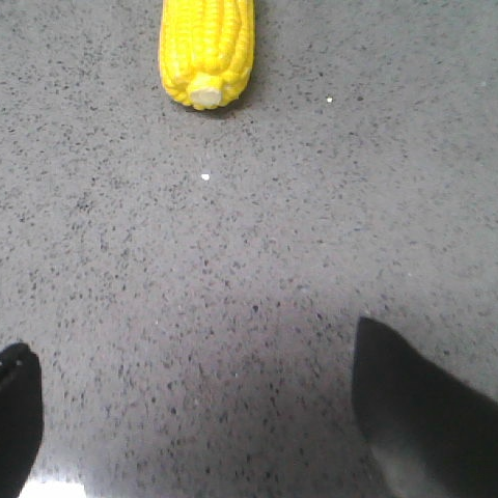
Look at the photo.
In this image, how far are the gripper's fingertips from the corn? In mm, please. -> around 192 millimetres
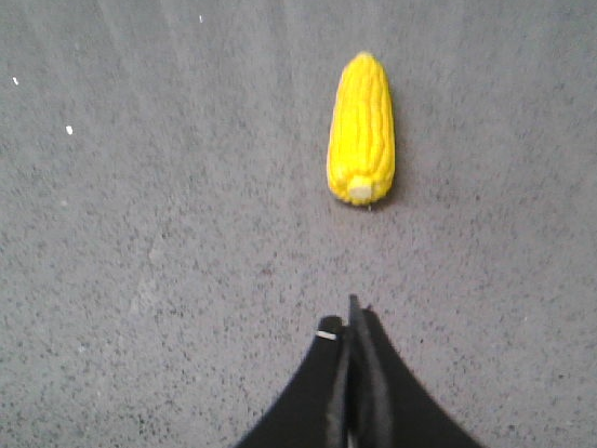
In this image, how far are the gripper's fingertips from the corn? In mm, please. -> around 263 millimetres
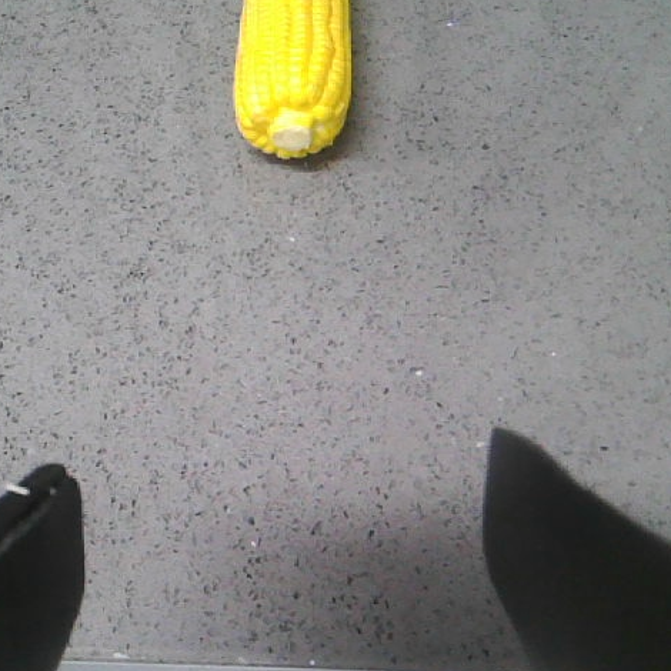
In this image, how far are the gripper's fingertips from the corn? In mm, please. -> around 218 millimetres
